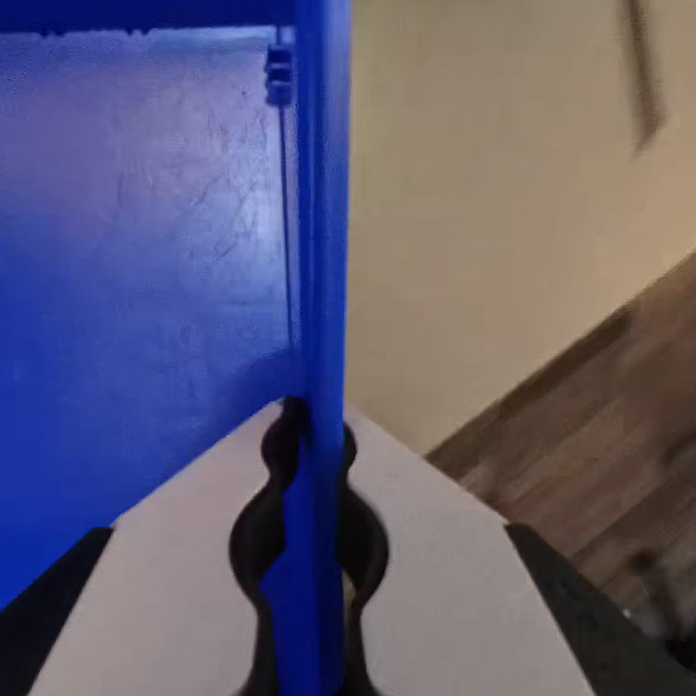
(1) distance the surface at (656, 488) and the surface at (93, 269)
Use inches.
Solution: approximately 78.6 inches
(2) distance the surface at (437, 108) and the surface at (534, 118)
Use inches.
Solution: approximately 3.6 inches
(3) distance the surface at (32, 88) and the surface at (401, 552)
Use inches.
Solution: approximately 6.8 inches
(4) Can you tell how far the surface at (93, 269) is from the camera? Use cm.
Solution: approximately 20.2 centimeters
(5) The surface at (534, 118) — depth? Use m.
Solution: approximately 0.564 meters
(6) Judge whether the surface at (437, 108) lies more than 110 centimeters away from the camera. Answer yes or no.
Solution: no
